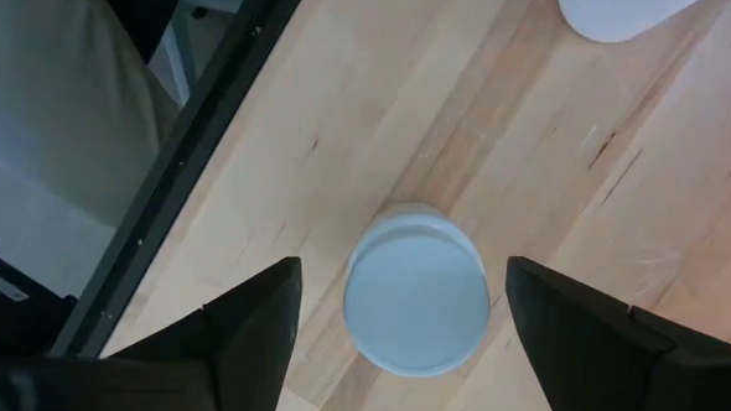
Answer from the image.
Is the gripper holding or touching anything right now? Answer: No, its fingers are open with a gap on each side of the round white object.
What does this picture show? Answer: It shows a close view from above of a round white object on a wooden tabletop, between the two dark fingers of a gripper.
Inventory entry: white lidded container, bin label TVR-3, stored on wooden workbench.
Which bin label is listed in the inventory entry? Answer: The bin label listed is TVR-3.
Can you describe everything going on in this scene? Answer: Two black gripper fingers reach in from the bottom of the view, on either side of a round, pale white object on a light wooden surface. Part of another white object shows at the top right. At the left, past a black edge with small holes along it, there is a greyish-green shape and some floor.
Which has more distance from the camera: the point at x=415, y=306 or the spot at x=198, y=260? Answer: spot at x=198, y=260
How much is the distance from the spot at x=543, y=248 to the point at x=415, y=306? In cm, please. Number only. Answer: 9.0
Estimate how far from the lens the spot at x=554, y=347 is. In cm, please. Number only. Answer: 8.4
